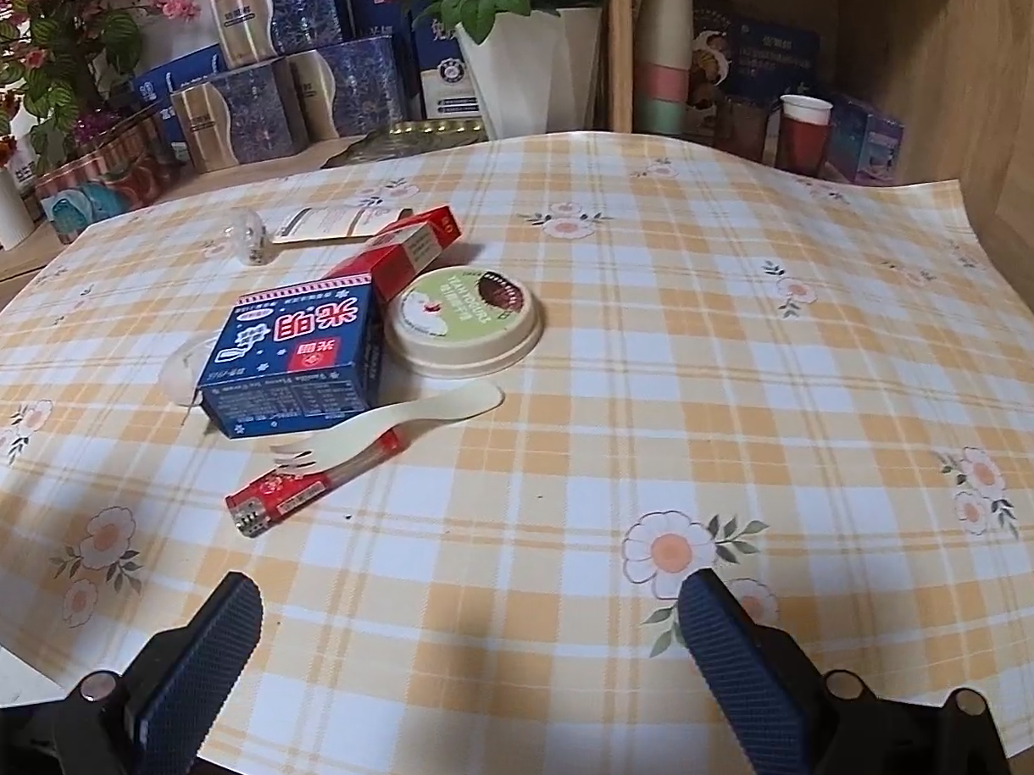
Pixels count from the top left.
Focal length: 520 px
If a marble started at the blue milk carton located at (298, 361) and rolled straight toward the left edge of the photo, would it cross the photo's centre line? No.
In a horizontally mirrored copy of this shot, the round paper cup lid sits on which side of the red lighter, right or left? Left.
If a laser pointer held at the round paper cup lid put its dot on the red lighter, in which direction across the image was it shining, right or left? Left.
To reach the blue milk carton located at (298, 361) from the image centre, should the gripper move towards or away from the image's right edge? Away from.
